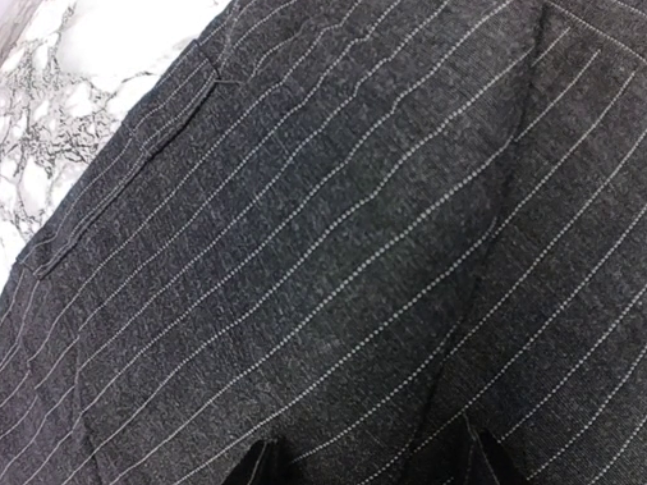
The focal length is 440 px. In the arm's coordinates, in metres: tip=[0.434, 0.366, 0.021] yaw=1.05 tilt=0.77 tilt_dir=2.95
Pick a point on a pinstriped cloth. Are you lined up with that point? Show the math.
Pinstriped cloth: at (386, 228)
Spot straight below the gripper: (367, 460)
Offset right in the picture: about 0.008 m
Offset up in the picture: about 0.053 m
Picture right, in the arm's axes = (cos(yaw), sin(yaw)) = (cos(1.05), sin(1.05)) = (0.498, 0.867)
Picture up, in the arm's axes = (-sin(yaw), cos(yaw)) = (-0.867, 0.498)
Move = offset right * picture right + offset up * picture up = 0.008 * (0.498, 0.867) + 0.053 * (-0.867, 0.498) = (-0.042, 0.033) m
Target = tip + move = (0.434, 0.366) + (-0.042, 0.033) = (0.392, 0.399) m
Distance to move = sqrt((-0.042)^2 + 0.033^2) = 0.053 m
Lined up (within 0.02 m)? 0.053 >= 0.02, so no
